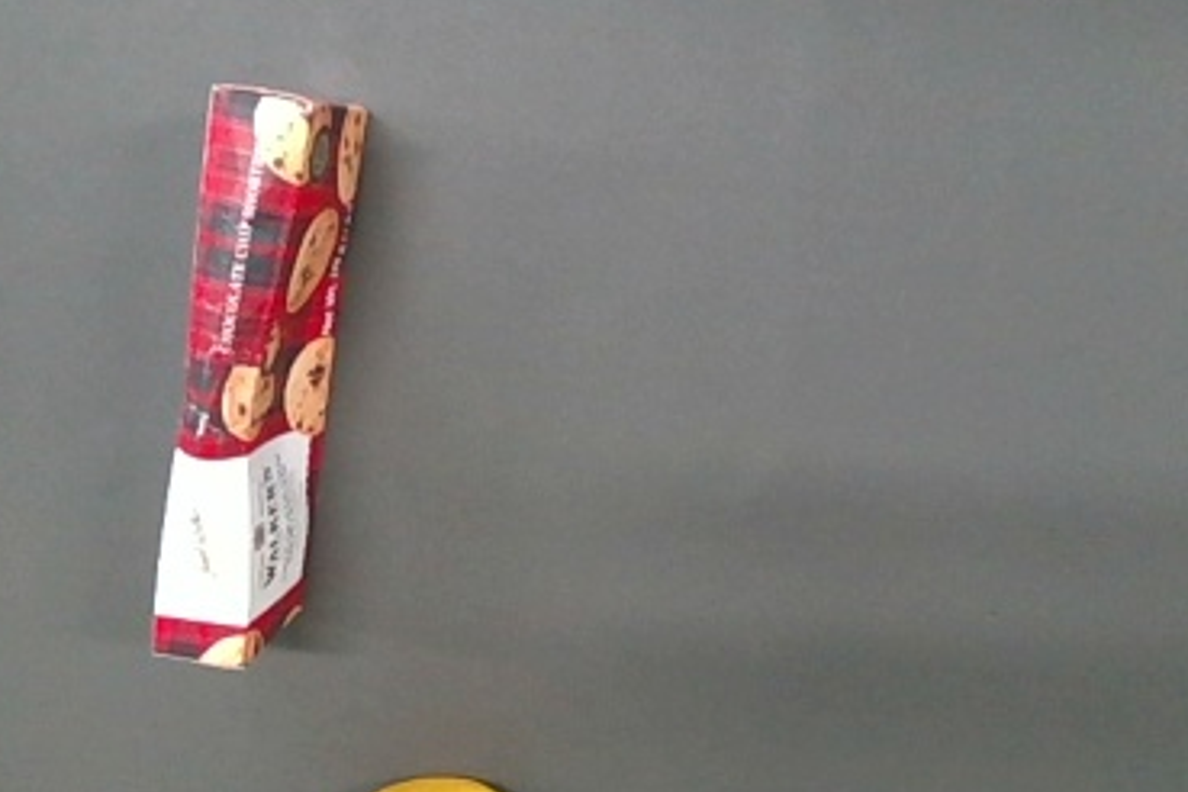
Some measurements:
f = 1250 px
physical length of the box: 224 millimeters.
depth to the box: 464 millimeters.
